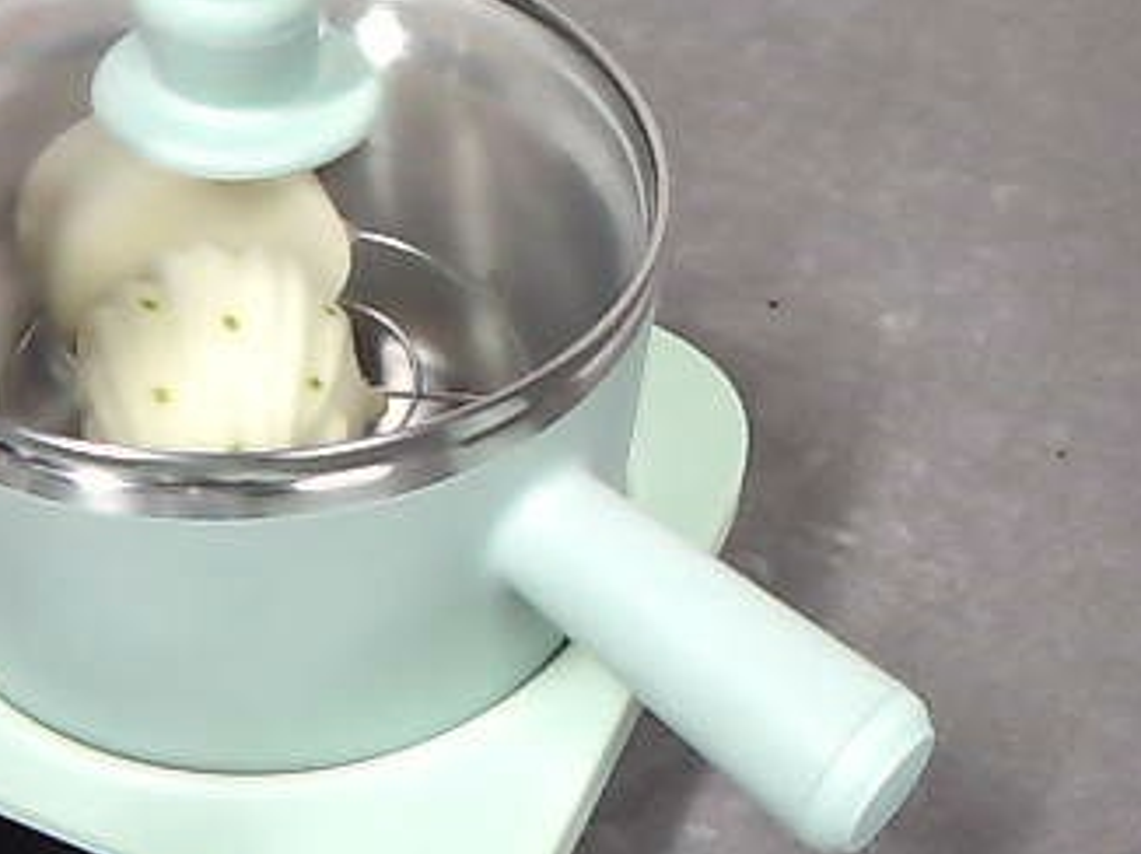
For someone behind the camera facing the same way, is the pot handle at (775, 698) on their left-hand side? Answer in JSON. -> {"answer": "no"}
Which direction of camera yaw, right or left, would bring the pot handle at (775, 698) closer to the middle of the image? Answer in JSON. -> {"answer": "right"}
